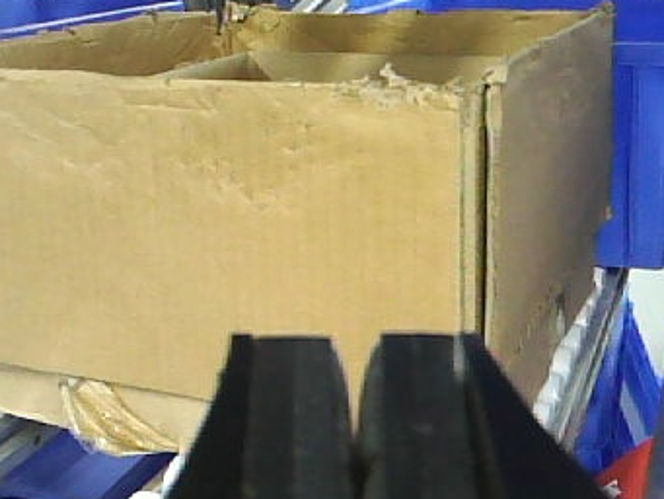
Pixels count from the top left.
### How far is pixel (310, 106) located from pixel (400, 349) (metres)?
0.290

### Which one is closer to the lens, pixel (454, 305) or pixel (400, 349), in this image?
pixel (400, 349)

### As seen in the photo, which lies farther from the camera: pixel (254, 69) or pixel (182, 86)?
pixel (254, 69)

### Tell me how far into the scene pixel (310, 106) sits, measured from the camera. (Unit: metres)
0.394

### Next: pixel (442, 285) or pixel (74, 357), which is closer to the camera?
pixel (442, 285)

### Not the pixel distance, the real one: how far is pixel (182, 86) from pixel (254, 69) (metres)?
0.313

